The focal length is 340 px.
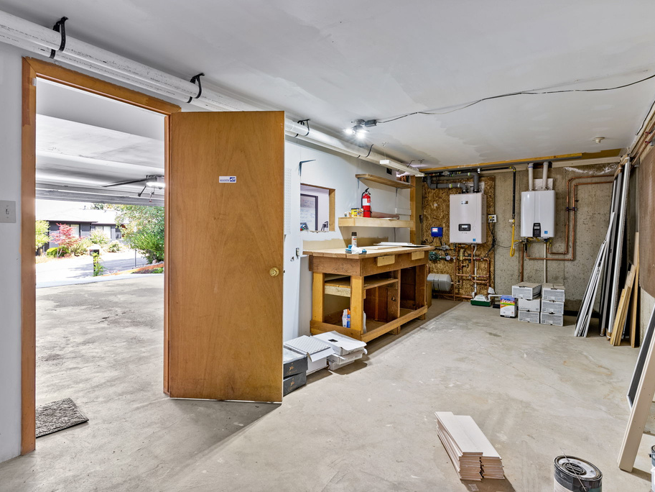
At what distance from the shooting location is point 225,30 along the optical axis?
1984 millimetres

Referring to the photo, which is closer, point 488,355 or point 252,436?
point 252,436

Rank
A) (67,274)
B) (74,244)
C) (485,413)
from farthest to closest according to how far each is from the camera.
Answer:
1. (74,244)
2. (67,274)
3. (485,413)

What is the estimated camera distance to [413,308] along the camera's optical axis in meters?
5.20

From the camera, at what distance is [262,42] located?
6.91 feet

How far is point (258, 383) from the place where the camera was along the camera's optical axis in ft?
8.58

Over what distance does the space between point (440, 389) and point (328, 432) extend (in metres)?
1.14

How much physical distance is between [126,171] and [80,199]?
14.9 feet

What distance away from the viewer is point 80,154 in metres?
4.84

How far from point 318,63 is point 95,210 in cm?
1758

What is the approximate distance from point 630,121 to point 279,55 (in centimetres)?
382

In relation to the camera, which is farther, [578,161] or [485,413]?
[578,161]

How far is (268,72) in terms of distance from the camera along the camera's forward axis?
2.54 metres

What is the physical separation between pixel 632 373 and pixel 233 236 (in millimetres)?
3859

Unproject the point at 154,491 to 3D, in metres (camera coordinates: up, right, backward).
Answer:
(-1.22, -0.86, -1.68)

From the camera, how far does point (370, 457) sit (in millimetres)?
1998

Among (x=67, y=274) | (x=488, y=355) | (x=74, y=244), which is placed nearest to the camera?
(x=488, y=355)

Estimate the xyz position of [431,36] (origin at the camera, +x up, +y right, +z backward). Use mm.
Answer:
(1245, 614, -2071)

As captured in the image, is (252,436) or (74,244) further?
(74,244)

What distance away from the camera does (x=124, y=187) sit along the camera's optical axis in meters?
8.17

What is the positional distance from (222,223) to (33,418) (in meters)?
1.63

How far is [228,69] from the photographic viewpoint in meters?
2.49

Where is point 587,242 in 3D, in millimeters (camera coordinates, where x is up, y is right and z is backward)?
(51, 4179, -5714)
